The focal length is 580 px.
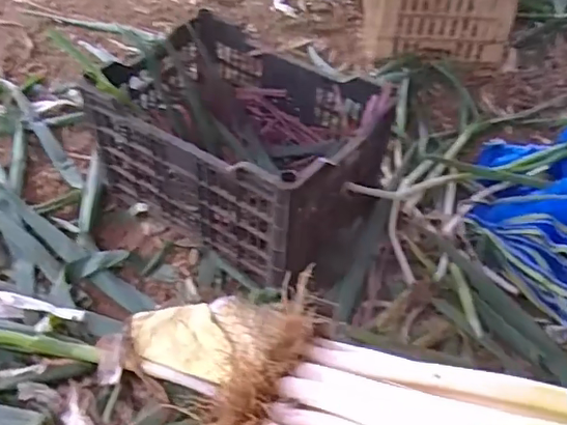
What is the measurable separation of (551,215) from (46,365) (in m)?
0.89

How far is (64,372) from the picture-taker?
875mm

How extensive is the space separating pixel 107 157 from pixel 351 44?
2.677 ft

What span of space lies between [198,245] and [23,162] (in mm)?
447

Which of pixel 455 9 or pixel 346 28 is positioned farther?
pixel 346 28

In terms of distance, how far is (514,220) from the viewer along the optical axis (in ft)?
3.52

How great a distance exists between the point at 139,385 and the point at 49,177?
1.632ft

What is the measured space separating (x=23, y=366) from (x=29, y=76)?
0.81 metres

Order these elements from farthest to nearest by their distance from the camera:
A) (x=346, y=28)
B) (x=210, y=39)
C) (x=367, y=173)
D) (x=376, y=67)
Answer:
(x=346, y=28)
(x=376, y=67)
(x=210, y=39)
(x=367, y=173)

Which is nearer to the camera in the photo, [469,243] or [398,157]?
[469,243]

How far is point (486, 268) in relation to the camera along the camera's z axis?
1063 millimetres

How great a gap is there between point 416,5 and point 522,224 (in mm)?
632

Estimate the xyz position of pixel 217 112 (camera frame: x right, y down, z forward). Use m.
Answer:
(-0.140, -0.210, 1.216)

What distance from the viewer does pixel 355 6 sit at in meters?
1.72

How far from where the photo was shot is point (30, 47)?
5.020 feet

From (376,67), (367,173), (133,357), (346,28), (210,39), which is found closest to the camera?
(133,357)

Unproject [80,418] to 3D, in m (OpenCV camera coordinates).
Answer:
(-0.293, 0.296, 0.828)

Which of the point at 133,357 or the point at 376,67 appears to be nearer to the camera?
the point at 133,357

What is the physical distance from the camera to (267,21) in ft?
5.49

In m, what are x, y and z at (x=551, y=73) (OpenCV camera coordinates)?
(0.680, -0.354, 1.501)

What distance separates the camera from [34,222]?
3.495 feet

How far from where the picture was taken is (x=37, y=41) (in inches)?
60.96

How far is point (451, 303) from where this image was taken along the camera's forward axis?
98.6 centimetres
